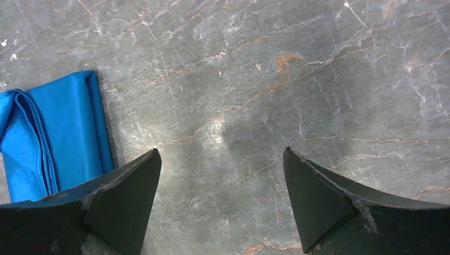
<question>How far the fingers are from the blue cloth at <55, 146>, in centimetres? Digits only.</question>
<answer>22</answer>
